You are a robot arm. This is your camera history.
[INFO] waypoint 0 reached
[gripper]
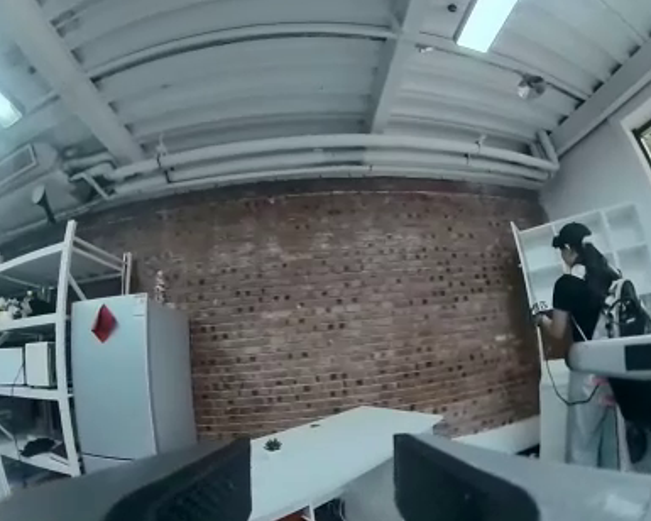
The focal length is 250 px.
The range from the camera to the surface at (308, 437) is one hundred two centimetres.
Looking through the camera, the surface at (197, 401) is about one hundred forty centimetres away.
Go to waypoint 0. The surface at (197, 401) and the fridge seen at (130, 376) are sixty-three centimetres apart.
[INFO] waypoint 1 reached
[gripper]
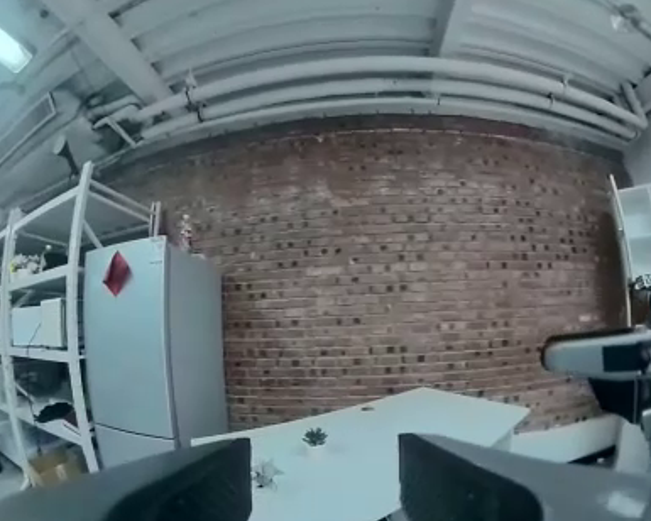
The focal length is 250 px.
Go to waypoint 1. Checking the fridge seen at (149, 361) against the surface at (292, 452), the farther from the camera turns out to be the fridge seen at (149, 361).
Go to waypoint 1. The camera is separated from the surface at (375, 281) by one hundred thirty-seven centimetres.
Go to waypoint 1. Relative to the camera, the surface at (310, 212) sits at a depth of one hundred forty-eight centimetres.
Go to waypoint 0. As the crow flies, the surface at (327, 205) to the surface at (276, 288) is seventy-two centimetres.
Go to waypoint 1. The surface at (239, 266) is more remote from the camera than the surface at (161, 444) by seventy-two centimetres.
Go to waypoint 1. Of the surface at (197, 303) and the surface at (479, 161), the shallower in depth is the surface at (197, 303).
